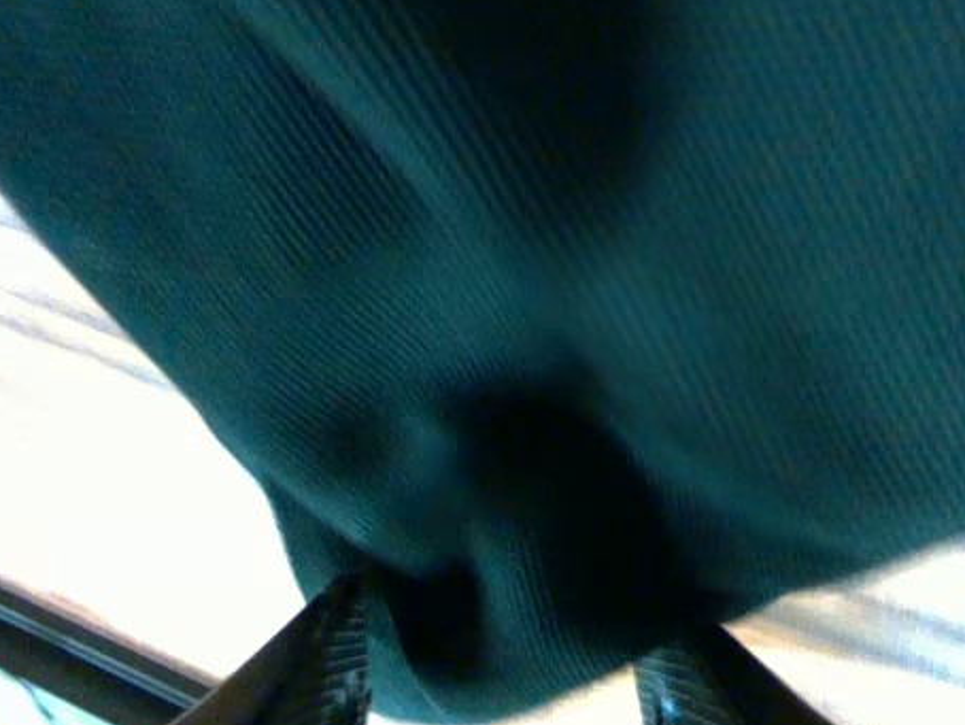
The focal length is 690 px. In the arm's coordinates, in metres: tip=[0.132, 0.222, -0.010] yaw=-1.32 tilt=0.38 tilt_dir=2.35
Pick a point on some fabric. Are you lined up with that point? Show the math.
Fabric: at (655, 281)
Where the gripper would land: (516, 608)
Offset right in the picture ≈ 0.012 m
Offset up in the picture ≈ 0.053 m
Picture right, in the arm's axes = (cos(yaw), sin(yaw)) = (cos(-1.32), sin(-1.32)) = (0.248, -0.969)
Picture up, in the arm's axes = (-sin(yaw), cos(yaw)) = (0.969, 0.248)
Move = offset right × picture right + offset up × picture up = 0.012 × (0.248, -0.969) + 0.053 × (0.969, 0.248) = (0.054, 0.002) m
New position = tip + move = (0.132, 0.222) + (0.054, 0.002) = (0.186, 0.224) m
Length of the move = √(0.054² + 0.002²) = 0.054 m
Lined up (within 0.02 m)? 0.054 ≥ 0.02, so no
